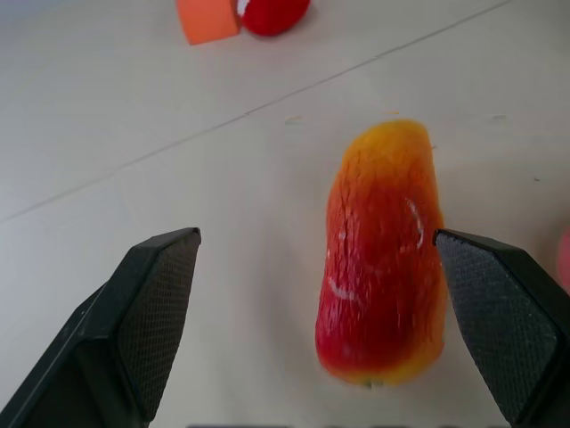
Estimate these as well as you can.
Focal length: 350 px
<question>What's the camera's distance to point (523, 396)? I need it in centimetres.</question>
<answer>6.5 centimeters</answer>
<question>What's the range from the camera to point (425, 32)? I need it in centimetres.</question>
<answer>24.9 centimeters</answer>
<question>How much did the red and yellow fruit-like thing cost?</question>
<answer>The photo can't tell me what it cost.</answer>
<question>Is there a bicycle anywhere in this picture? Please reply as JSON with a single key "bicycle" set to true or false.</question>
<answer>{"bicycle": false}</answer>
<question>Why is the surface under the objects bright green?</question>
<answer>The surface isn't bright green; it's a pale, whitish grey.</answer>
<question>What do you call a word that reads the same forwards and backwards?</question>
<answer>A word that reads the same both ways is called a palindrome.</answer>
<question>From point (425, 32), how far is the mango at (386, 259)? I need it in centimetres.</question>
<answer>20.6 centimeters</answer>
